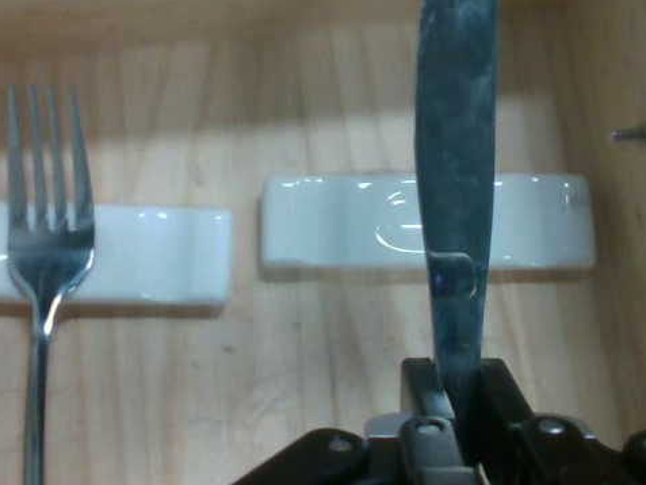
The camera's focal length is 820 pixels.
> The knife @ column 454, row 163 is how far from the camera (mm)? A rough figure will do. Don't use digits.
One hundred sixty-seven millimetres
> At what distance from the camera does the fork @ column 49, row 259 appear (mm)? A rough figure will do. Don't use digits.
Two hundred seventy-nine millimetres
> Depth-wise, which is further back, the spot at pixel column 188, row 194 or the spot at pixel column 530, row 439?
The spot at pixel column 188, row 194
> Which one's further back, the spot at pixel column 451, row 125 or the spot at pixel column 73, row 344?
The spot at pixel column 73, row 344
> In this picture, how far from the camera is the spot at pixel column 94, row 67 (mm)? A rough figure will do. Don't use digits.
Three hundred ten millimetres
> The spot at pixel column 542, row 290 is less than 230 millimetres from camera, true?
No
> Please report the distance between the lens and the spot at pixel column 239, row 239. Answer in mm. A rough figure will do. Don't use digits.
Two hundred ninety-five millimetres
